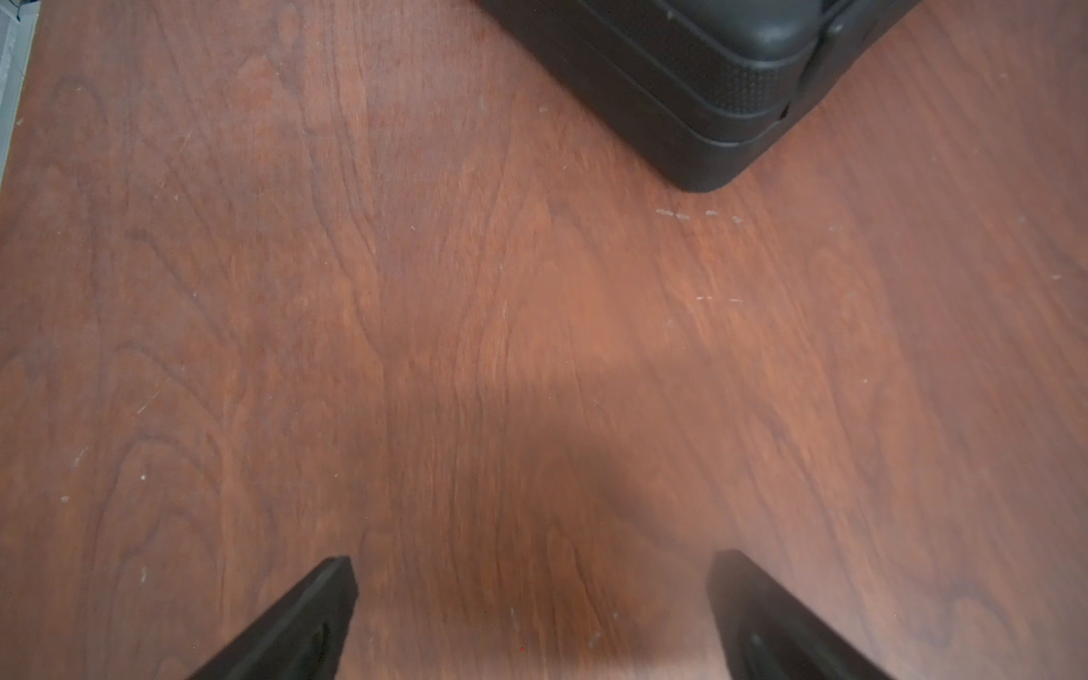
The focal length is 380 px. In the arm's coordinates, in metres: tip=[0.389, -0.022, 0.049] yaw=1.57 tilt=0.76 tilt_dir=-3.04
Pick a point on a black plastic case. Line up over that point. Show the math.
Black plastic case: at (700, 76)
Spot straight below the gripper: (549, 532)
Gap right in the image ≈ 0.049 m
Gap up in the image ≈ 0.123 m
Image right, in the arm's axes = (cos(yaw), sin(yaw)) = (cos(1.57), sin(1.57)) = (0.001, 1.000)
Image up, in the arm's axes = (-sin(yaw), cos(yaw)) = (-1.000, 0.001)
Move = gap right × image right + gap up × image up = 0.049 × (0.001, 1.000) + 0.123 × (-1.000, 0.001) = (-0.123, 0.049) m
New position = tip + move = (0.389, -0.022) + (-0.123, 0.049) = (0.266, 0.027) m
Length of the move = √((-0.123)² + 0.049²) = 0.132 m
Lined up before the move (within 0.02 m)? 0.132 ≥ 0.02, so no
